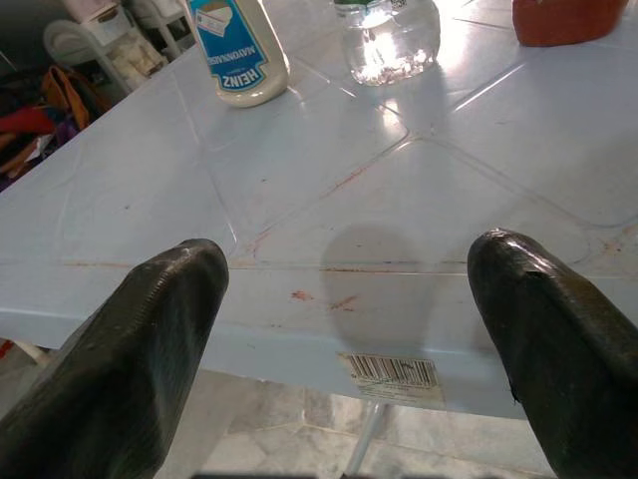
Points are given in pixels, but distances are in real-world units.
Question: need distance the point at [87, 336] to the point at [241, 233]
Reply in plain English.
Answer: A straight line from the point at [87, 336] to the point at [241, 233] would be 14.3 cm long.

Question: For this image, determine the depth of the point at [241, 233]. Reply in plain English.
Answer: The estimated depth of the point at [241, 233] from the camera is 20.3 cm.

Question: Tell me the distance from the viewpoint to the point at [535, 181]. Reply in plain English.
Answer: In this image, the depth of the point at [535, 181] is roughly 16.0 cm.

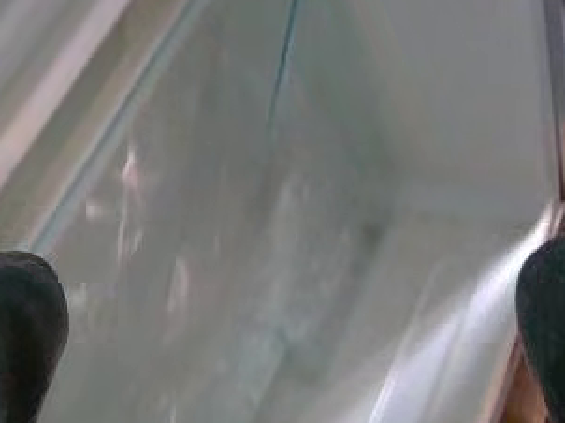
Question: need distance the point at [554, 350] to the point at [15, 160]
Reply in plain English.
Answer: A straight line from the point at [554, 350] to the point at [15, 160] would be 15.4 cm long.

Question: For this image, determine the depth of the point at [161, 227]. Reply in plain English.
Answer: The estimated depth of the point at [161, 227] from the camera is 26.9 cm.

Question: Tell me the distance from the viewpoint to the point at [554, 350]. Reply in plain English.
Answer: In this image, the depth of the point at [554, 350] is roughly 8.8 cm.

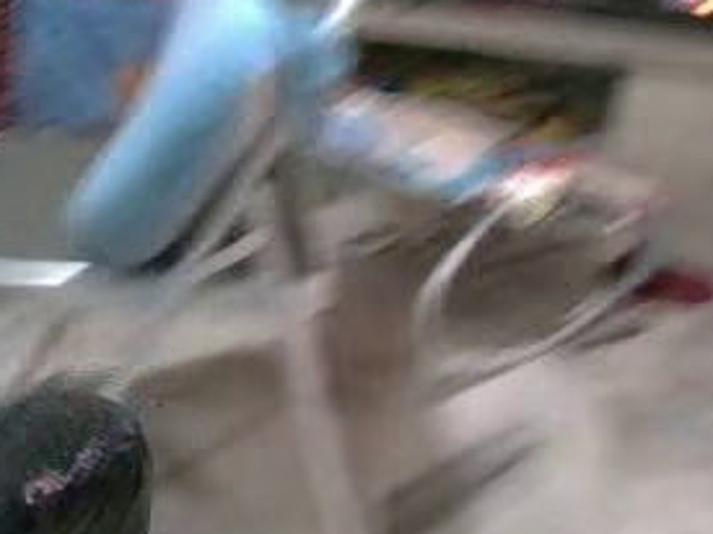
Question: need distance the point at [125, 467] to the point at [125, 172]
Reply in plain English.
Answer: A straight line from the point at [125, 467] to the point at [125, 172] would be 91.1 cm long.

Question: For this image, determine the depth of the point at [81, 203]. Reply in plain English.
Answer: The estimated depth of the point at [81, 203] from the camera is 103.3 cm.

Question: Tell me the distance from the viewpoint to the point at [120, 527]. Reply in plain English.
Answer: In this image, the depth of the point at [120, 527] is roughly 8.9 cm.

